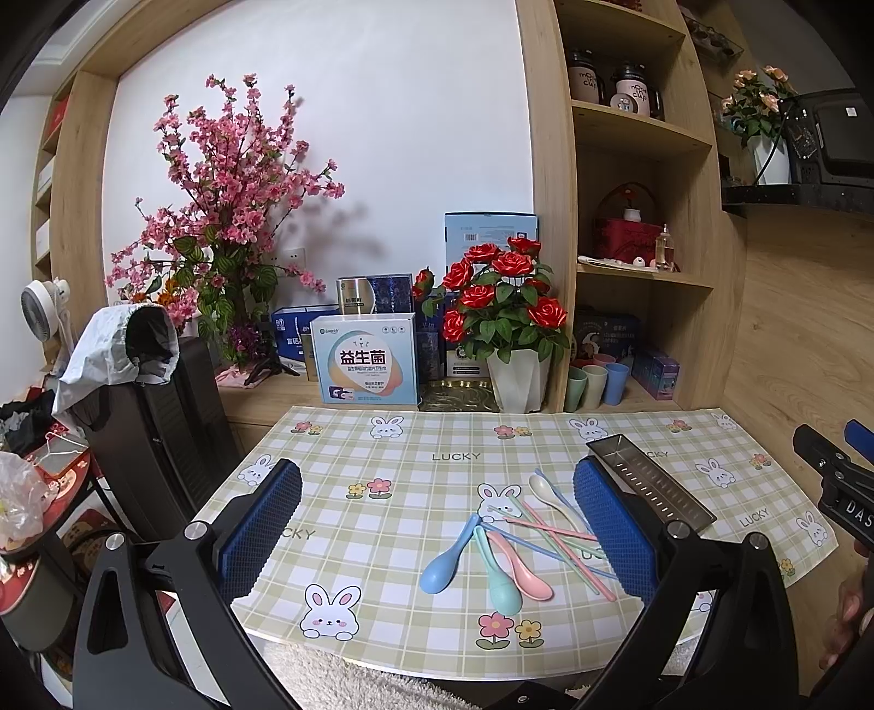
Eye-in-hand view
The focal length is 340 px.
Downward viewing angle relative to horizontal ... 19 degrees
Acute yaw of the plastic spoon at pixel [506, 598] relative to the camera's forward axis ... 14 degrees
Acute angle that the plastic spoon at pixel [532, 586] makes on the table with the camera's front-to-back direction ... 27 degrees
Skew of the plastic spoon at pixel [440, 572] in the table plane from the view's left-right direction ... 57 degrees
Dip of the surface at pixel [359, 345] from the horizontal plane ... 90 degrees
